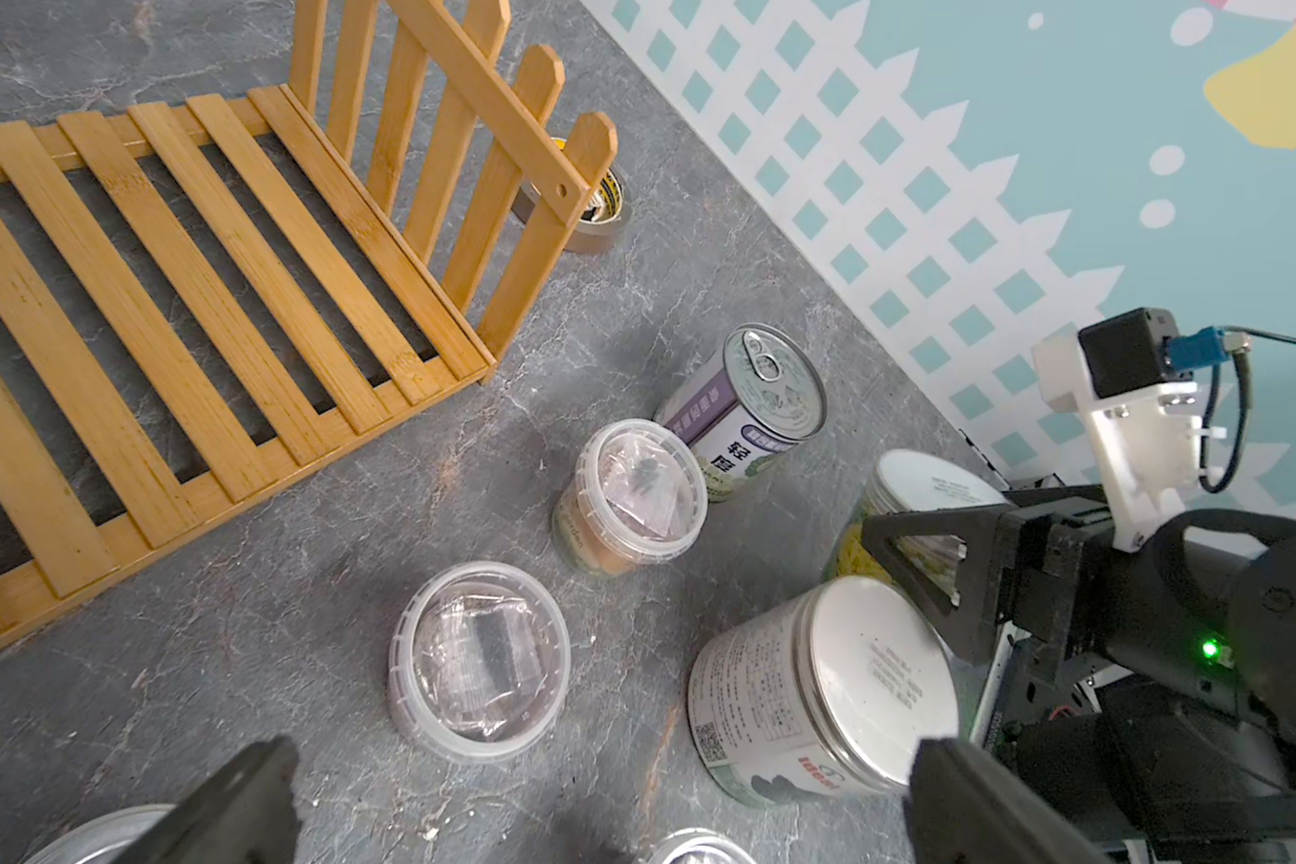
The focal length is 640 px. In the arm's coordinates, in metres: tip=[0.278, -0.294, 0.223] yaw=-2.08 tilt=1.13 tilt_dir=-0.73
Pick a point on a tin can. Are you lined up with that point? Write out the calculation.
Tin can: at (58, 857)
Spot straight below the gripper: (369, 857)
Offset right in the picture ≈ -0.090 m
Offset up in the picture ≈ -0.005 m
Picture right, in the arm's axes = (cos(yaw), sin(yaw)) = (cos(-2.08), sin(-2.08)) = (-0.487, -0.873)
Picture up, in the arm's axes = (-sin(yaw), cos(yaw)) = (0.873, -0.487)
Move = offset right × picture right + offset up × picture up = -0.090 × (-0.487, -0.873) + (-0.005) × (0.873, -0.487) = (0.039, 0.081) m
Target = tip + move = (0.278, -0.294) + (0.039, 0.081) = (0.317, -0.213) m
Length of the move = √(0.039² + 0.081²) = 0.090 m
Lined up (within 0.02 m)? 0.090 ≥ 0.02, so no
